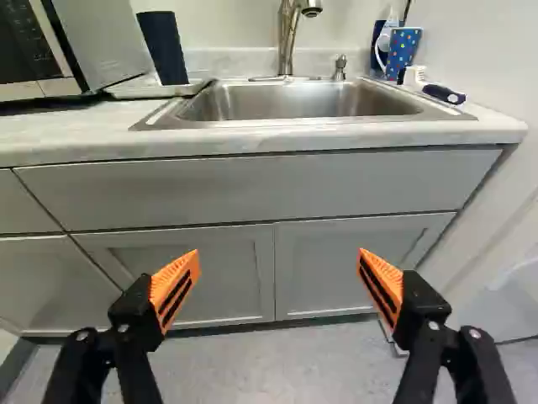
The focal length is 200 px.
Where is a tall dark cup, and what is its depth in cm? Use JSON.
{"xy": [163, 48], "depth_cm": 48.3}
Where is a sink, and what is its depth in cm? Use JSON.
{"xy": [277, 103], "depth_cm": 70.7}
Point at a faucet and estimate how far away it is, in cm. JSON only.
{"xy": [287, 38], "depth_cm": 60.3}
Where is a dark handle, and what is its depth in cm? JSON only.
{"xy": [445, 93], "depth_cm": 45.3}
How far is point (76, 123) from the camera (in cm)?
37.3
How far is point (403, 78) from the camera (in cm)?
63.3
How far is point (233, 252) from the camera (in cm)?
48.0
